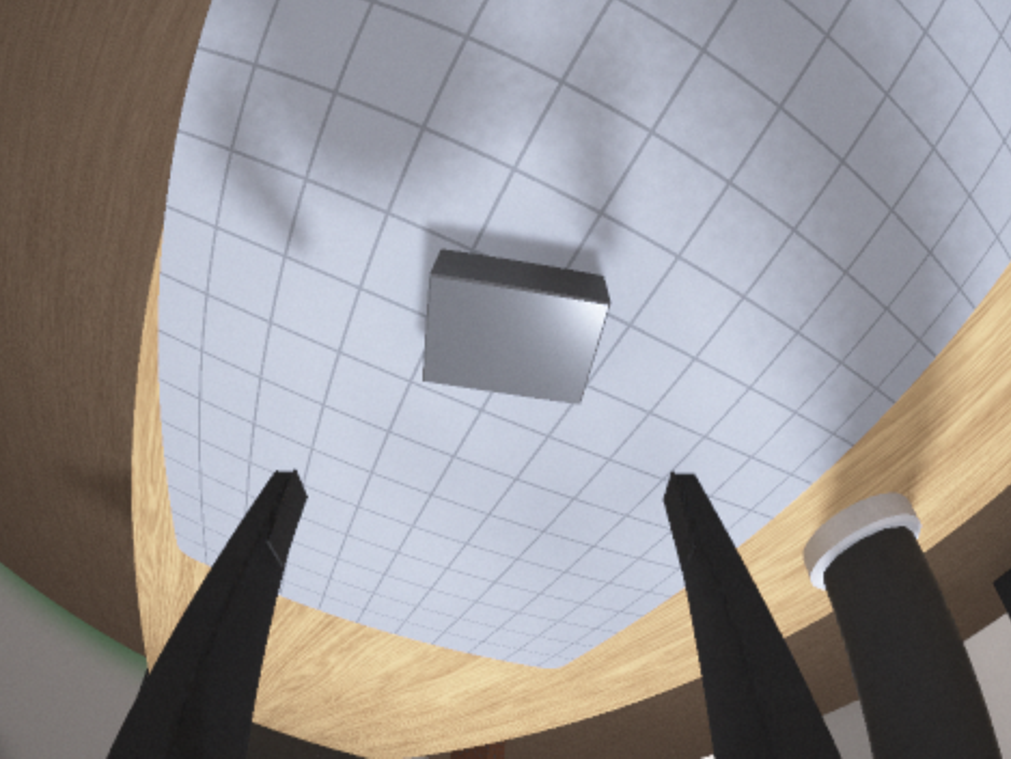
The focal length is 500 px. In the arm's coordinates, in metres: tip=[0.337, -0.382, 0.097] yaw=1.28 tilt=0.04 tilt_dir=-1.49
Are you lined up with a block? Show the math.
Block: pixel (511, 326)
Going straight down, the gripper lands at: (495, 361)
Gap right in the picture ≈ 0.006 m
Gap up in the picture ≈ 0.014 m
Picture right, in the arm's axes = (cos(yaw), sin(yaw)) = (cos(1.28), sin(1.28)) = (0.287, 0.958)
Picture up, in the arm's axes = (-sin(yaw), cos(yaw)) = (-0.958, 0.287)
Move = gap right × picture right + gap up × picture up = 0.006 × (0.287, 0.958) + 0.014 × (-0.958, 0.287) = (-0.012, 0.010) m
Goal = tip + move = (0.337, -0.382) + (-0.012, 0.010) = (0.325, -0.372) m
Distance to move = √((-0.012)² + 0.010²) = 0.016 m
Lined up (within 0.02 m)? 0.016 < 0.02, so yes
